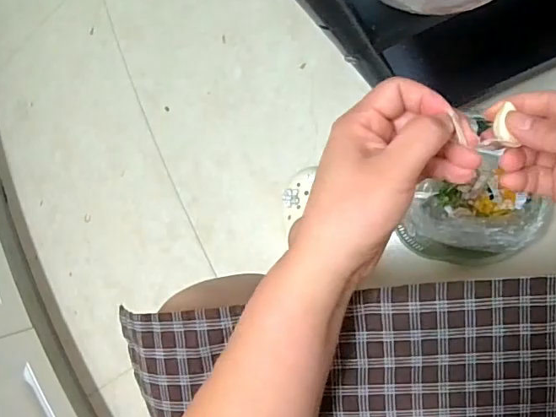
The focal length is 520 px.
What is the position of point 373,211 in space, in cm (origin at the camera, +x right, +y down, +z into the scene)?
(4.9, 0.1, 26.5)

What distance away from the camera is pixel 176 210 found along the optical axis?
3.081ft

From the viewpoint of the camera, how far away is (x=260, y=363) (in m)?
0.285

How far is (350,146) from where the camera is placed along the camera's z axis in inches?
11.14

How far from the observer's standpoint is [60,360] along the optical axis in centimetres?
103.0

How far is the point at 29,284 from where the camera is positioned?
1075mm

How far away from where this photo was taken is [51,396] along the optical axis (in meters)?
0.929

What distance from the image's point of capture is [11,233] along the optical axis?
1.127 metres

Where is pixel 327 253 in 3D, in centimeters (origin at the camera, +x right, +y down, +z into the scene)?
(2.6, 2.4, 27.4)

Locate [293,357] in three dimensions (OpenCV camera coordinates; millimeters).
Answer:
(7, 82, 282)

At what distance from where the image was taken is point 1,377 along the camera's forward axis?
3.115 feet

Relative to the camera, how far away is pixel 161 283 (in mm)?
950
